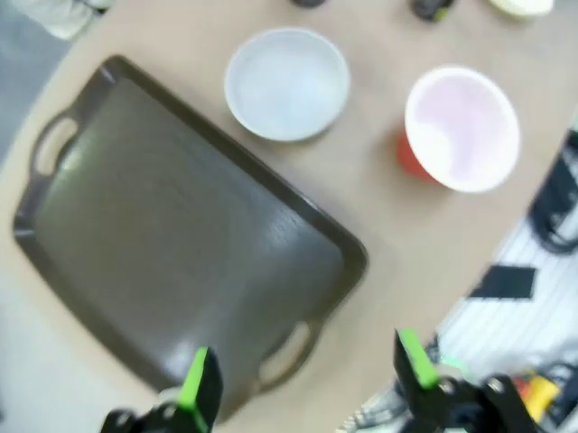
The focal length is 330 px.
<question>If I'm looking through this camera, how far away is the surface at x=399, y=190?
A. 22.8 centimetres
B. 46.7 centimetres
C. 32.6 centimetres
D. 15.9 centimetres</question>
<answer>C</answer>
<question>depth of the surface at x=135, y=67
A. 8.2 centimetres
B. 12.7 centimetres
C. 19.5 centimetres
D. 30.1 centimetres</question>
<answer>D</answer>
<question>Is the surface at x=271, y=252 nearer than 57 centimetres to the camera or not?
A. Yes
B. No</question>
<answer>A</answer>
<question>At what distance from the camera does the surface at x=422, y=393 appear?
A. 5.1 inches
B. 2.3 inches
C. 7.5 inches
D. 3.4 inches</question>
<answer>D</answer>
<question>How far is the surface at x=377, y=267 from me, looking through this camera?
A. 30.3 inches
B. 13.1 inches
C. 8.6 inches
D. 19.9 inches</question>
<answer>B</answer>
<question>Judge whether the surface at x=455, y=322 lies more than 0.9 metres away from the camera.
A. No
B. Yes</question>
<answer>A</answer>
